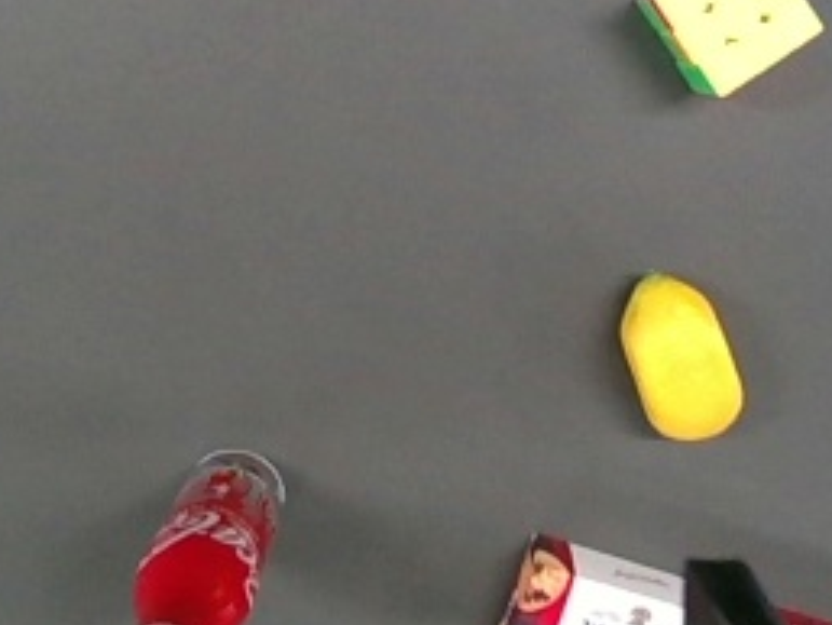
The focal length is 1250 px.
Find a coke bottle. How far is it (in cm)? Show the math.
Location: (195, 581)
Edge pixels: (141, 566), (255, 601)
Apparent size = √((255 - 141)² + (601 - 566)²) = 119 px
Actual size ≈ 5.2 cm
Depth = focal length × actual size / apparent size = 1250 × 5.2 / 119 = 54.6 cm
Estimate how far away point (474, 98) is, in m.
0.625
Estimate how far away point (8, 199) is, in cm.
63.7
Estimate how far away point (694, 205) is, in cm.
62.7
